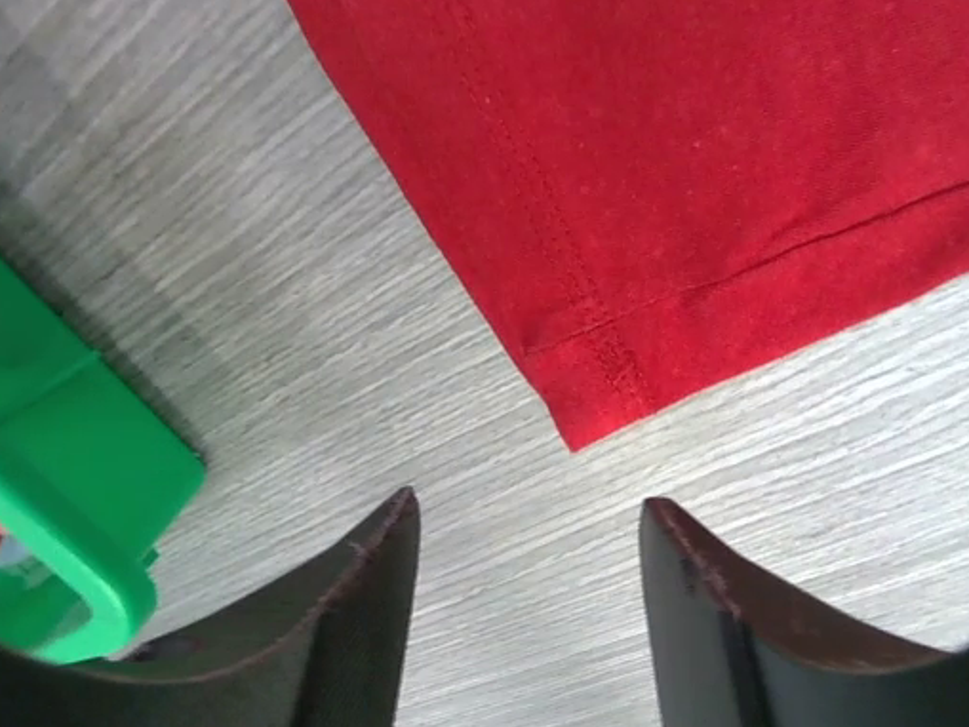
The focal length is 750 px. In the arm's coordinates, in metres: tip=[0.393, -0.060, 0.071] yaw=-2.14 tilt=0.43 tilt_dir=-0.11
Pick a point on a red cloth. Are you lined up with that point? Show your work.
Red cloth: at (678, 162)
Spot straight below the gripper: (575, 393)
Gap right in the image: about 0.021 m
Gap up in the image: about 0.058 m
Image right, in the arm's axes = (cos(yaw), sin(yaw)) = (cos(-2.14), sin(-2.14)) = (-0.539, -0.842)
Image up, in the arm's axes = (-sin(yaw), cos(yaw)) = (0.842, -0.539)
Move = gap right * image right + gap up * image up = 0.021 * (-0.539, -0.842) + 0.058 * (0.842, -0.539) = (0.038, -0.049) m
Target = tip + move = (0.393, -0.060) + (0.038, -0.049) = (0.431, -0.109) m
Length of the move = sqrt(0.038^2 + (-0.049)^2) = 0.062 m
Lined up (within 0.02 m)? 0.062 >= 0.02, so no
